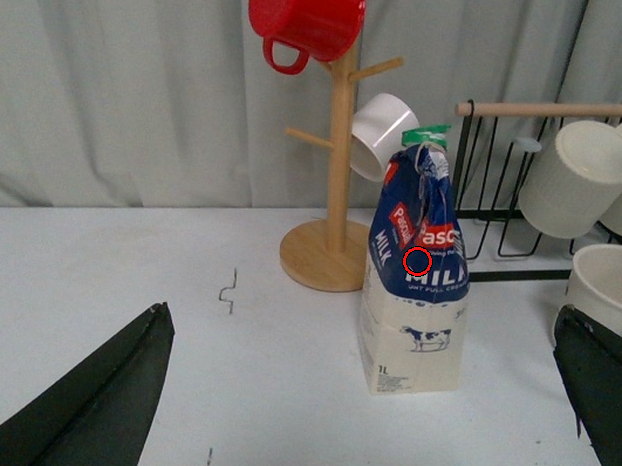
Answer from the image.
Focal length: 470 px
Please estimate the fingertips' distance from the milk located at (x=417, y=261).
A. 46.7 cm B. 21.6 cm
B
